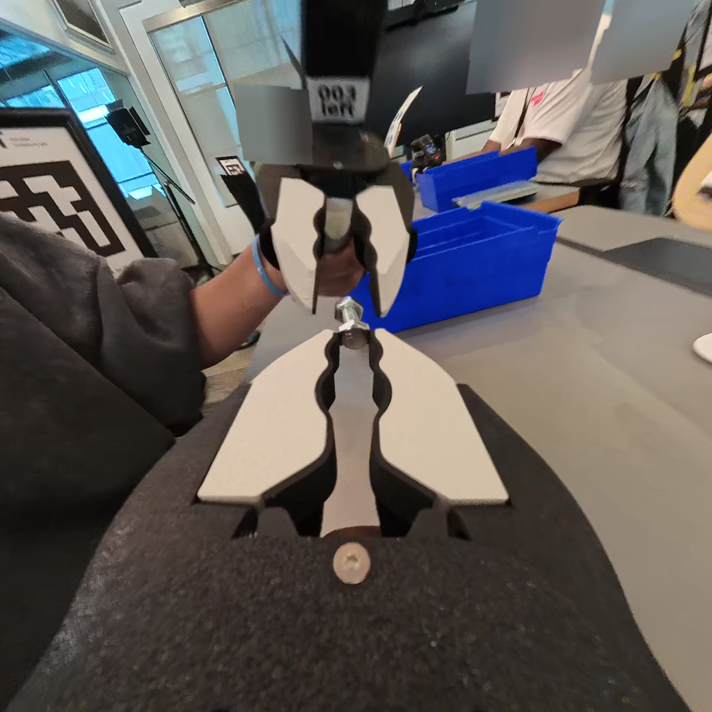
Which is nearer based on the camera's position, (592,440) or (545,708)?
(545,708)

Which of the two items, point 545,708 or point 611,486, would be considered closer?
point 545,708

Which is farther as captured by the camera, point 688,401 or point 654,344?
point 654,344

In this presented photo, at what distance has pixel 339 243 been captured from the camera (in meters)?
0.233

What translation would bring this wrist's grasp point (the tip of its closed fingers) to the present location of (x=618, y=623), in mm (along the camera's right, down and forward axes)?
(41, 51, -97)

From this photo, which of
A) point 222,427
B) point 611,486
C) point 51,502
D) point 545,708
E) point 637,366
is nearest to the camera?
point 545,708

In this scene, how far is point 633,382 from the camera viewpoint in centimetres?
27.2

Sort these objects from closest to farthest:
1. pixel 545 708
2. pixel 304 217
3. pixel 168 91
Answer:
pixel 545 708, pixel 304 217, pixel 168 91

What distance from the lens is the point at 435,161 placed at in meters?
1.176

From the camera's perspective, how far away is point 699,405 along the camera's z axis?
0.785 feet

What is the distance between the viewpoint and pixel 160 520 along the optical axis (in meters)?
0.058

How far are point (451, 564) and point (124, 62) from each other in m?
5.747

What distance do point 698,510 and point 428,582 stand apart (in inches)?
9.84

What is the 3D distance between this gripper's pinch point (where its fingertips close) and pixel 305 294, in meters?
0.034

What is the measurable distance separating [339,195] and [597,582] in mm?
221

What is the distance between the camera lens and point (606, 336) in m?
0.329

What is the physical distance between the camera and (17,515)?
237 millimetres

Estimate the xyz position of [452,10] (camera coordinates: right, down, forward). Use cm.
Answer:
(93.1, -332.1, 286.9)

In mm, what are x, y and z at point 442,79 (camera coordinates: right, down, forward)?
(908, -2898, 3132)

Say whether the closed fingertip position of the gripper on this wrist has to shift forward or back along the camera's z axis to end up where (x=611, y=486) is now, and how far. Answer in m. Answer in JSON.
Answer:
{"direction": "forward", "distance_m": 0.064}

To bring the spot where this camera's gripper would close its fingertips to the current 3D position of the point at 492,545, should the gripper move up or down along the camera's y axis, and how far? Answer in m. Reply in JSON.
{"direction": "down", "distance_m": 0.045}

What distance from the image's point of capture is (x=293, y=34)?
3838mm

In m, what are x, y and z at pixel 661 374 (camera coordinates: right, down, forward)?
(0.278, 0.017, 0.272)

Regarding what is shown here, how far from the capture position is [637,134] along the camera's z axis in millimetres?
955

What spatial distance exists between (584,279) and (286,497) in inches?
20.77

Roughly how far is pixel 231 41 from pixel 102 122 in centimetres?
193.0

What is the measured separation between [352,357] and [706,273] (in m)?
0.464
